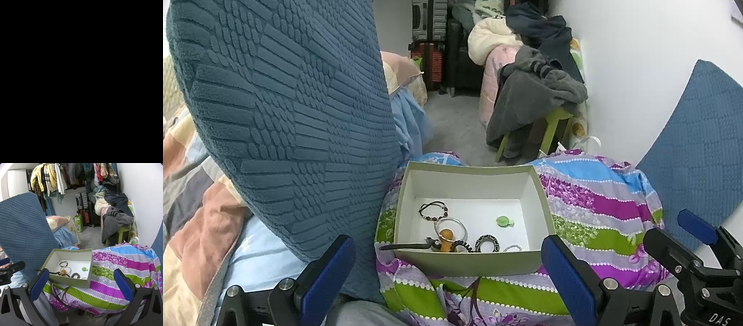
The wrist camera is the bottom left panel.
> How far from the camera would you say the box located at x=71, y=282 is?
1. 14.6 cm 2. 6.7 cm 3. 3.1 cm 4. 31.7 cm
4. 31.7 cm
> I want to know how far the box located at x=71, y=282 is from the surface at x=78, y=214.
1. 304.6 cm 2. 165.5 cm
2. 165.5 cm
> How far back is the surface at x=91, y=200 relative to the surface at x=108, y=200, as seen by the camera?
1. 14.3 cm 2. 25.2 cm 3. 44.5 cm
3. 44.5 cm
